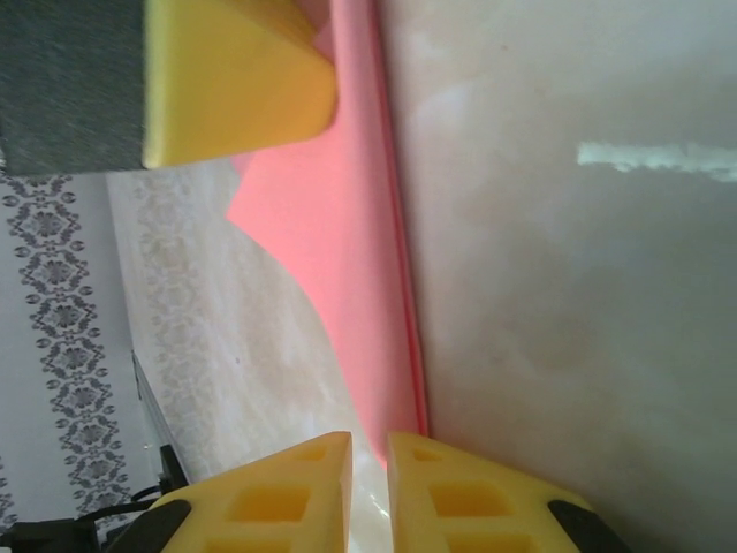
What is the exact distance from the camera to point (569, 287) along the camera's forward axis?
0.207ft

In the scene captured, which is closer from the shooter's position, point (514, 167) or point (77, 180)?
point (514, 167)

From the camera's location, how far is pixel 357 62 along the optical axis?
85 mm

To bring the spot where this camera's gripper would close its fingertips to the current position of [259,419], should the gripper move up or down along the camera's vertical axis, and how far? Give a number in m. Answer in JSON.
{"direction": "down", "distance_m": 0.023}

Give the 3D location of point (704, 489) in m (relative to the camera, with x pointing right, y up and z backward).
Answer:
(0.040, -0.025, -0.053)

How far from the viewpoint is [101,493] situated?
0.636 meters

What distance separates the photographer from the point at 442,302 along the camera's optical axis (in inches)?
3.35

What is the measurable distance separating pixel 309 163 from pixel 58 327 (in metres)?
0.591

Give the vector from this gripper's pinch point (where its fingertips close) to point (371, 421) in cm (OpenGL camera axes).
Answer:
(0.0, 0.3, -1.2)

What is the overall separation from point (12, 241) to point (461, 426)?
1.996ft

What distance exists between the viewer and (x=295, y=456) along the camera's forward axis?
78 mm

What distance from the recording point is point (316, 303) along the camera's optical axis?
0.123 metres

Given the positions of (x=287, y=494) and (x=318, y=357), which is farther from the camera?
(x=318, y=357)

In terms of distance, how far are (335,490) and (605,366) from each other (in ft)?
0.137

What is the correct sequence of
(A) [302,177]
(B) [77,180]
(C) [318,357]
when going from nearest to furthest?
(A) [302,177] → (C) [318,357] → (B) [77,180]

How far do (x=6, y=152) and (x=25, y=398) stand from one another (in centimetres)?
63.0

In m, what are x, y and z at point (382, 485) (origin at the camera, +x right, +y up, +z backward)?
(0.004, -0.053, -0.116)

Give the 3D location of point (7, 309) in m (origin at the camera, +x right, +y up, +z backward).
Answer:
(-0.425, -0.033, -0.526)

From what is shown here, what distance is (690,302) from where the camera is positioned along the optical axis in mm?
51

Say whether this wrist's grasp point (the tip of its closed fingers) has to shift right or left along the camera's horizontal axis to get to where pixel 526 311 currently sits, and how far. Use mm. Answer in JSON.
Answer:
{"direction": "right", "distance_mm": 24}

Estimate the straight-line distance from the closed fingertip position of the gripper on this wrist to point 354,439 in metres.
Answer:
0.033

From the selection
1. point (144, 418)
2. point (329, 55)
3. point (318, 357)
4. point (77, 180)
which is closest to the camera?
point (329, 55)

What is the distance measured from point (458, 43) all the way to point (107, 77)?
0.054 metres

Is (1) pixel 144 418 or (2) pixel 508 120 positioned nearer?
(2) pixel 508 120

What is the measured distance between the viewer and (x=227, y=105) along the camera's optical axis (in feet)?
0.248

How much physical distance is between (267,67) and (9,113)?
41 millimetres

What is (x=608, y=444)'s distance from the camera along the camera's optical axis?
6.2 centimetres
